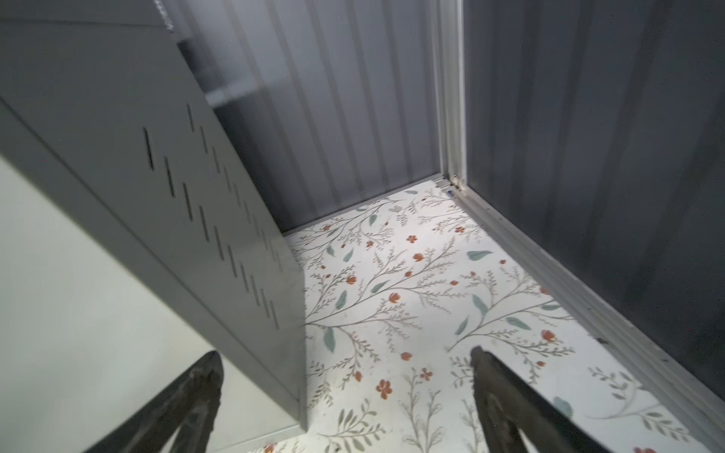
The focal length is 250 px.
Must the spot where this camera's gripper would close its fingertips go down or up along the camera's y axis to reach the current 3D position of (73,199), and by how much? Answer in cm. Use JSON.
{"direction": "up", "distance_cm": 5.9}

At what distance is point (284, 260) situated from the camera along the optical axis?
1.171 ft

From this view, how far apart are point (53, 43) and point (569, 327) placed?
42.9 centimetres

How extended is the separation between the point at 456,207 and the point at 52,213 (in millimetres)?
459

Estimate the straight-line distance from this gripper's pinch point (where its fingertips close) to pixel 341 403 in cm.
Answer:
21.7

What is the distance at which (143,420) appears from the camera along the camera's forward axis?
64 millimetres

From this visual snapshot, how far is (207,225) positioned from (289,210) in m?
0.354

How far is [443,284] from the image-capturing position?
0.338 meters

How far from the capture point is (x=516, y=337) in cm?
26.5

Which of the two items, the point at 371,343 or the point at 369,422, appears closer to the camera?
the point at 369,422

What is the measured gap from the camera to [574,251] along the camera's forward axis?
0.324 meters

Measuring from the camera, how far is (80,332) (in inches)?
5.53

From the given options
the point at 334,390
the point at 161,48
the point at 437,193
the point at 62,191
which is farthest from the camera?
the point at 437,193

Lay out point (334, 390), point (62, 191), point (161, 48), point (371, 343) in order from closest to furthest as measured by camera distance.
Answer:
point (62, 191)
point (161, 48)
point (334, 390)
point (371, 343)

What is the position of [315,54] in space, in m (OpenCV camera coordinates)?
(-0.054, -0.252, 0.412)

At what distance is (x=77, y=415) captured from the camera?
0.595 ft

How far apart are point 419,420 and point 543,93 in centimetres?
35.7

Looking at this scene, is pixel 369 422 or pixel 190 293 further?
pixel 369 422

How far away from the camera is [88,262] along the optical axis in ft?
0.387

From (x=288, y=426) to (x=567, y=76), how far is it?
0.432 meters

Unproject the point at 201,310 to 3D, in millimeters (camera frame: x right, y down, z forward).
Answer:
(-95, 55, 164)

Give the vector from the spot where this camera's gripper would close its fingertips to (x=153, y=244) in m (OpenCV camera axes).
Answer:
(-0.109, -0.038, 0.048)

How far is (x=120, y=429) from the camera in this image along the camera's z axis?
6.3 cm

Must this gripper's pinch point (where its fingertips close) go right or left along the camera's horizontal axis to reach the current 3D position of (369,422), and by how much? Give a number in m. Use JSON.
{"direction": "right", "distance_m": 0.021}

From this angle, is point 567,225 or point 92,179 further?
point 567,225

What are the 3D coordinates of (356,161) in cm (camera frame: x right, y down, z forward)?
(1.4, -11.4, 52.2)

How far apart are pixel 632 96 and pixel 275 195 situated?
50.5 cm
